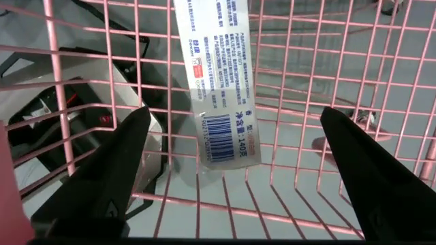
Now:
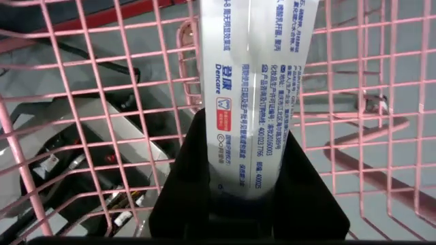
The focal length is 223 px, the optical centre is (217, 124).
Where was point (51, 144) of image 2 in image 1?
[46, 95]
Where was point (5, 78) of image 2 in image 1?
[4, 19]
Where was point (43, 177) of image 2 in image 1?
[32, 127]
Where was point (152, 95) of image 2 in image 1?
[156, 68]
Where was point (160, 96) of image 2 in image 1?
[163, 70]
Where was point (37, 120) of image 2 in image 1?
[37, 68]
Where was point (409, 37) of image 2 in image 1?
[407, 62]
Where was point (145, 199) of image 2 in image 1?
hidden
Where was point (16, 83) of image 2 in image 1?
[15, 26]
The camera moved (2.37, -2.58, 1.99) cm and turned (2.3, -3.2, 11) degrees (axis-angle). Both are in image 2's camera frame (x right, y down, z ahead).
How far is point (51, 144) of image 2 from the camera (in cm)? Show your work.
In image 1: (46, 95)
Lens distortion: small
With the camera's turn undone = (46, 95) rotated by (-2.3, 3.2, -11) degrees = (64, 136)
Disparity in x = 64 - 51 = 13 px
Pixels from centre = 64 - 217 = -153 px
Depth = (focal length * move right - pixels from centre * move ahead) / disparity = (223 * 2.37 - (-153) * 1.99) / 13 = (528.51 - (-304.47)) / 13 = 832.98 / 13 = 64.1 cm
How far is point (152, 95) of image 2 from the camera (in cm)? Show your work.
In image 1: (156, 68)
Lens distortion: small
With the camera's turn undone = (156, 68) rotated by (-2.3, 3.2, -11) degrees = (161, 89)
Disparity in x = 161 - 152 = 9 px, too small to triangulate
Depth: about 78.1 cm
